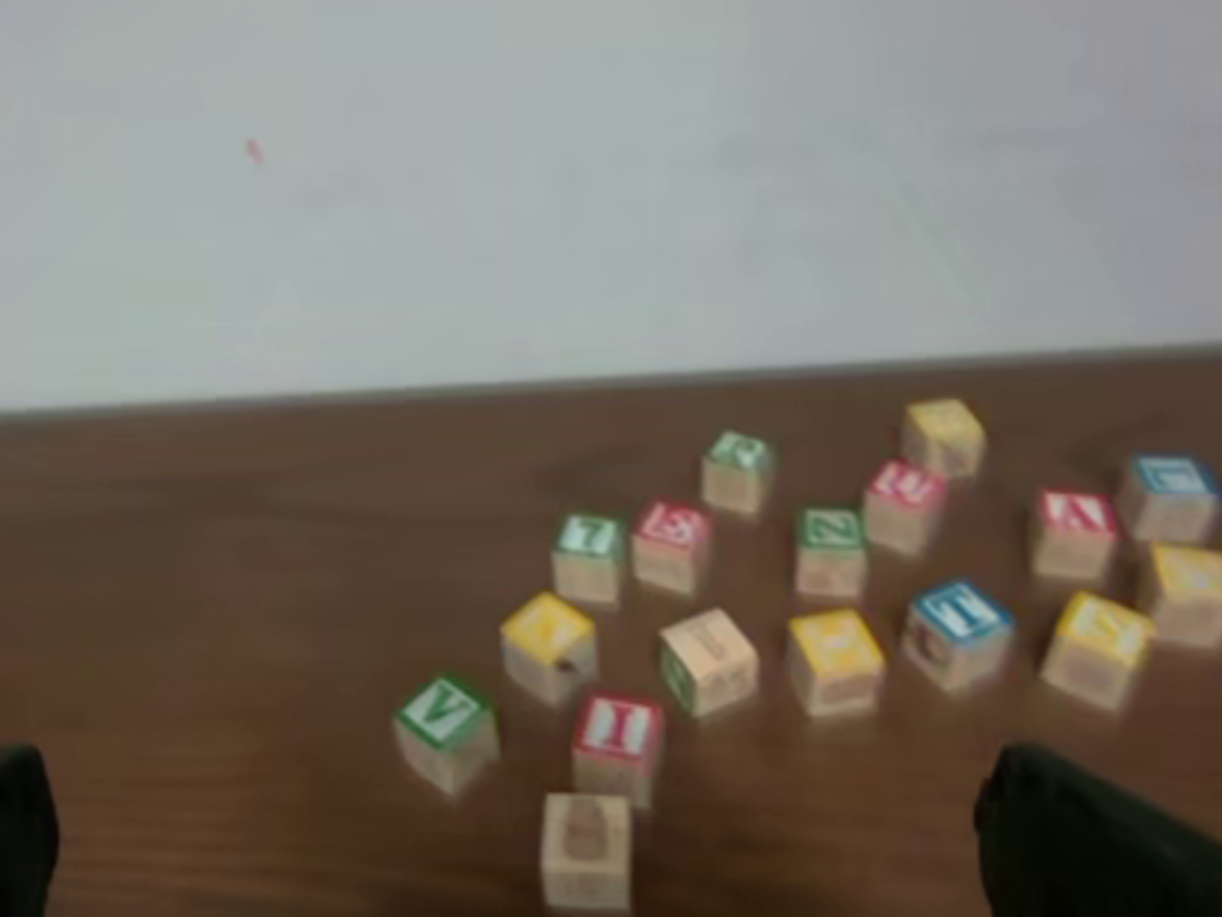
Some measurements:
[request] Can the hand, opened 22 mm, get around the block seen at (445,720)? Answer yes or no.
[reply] No.
